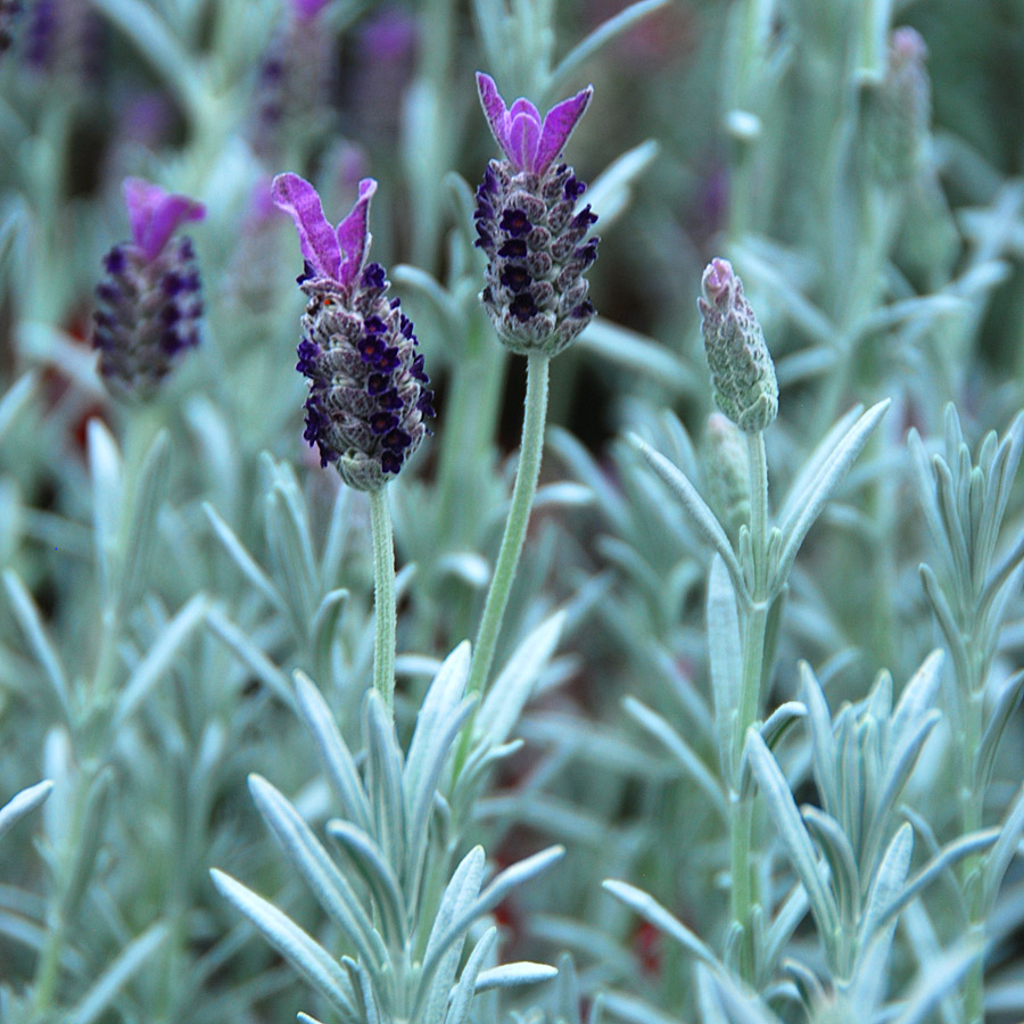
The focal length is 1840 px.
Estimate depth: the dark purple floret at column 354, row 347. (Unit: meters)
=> The dark purple floret at column 354, row 347 sits about 0.261 m away.
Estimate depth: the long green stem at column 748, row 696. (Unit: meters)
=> The long green stem at column 748, row 696 sits about 0.274 m away.
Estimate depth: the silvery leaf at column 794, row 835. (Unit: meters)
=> The silvery leaf at column 794, row 835 sits about 0.263 m away.
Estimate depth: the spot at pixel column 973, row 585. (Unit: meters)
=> The spot at pixel column 973, row 585 sits about 0.299 m away.
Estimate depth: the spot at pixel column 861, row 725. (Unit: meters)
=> The spot at pixel column 861, row 725 sits about 0.274 m away.
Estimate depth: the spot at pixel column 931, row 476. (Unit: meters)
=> The spot at pixel column 931, row 476 sits about 0.300 m away.
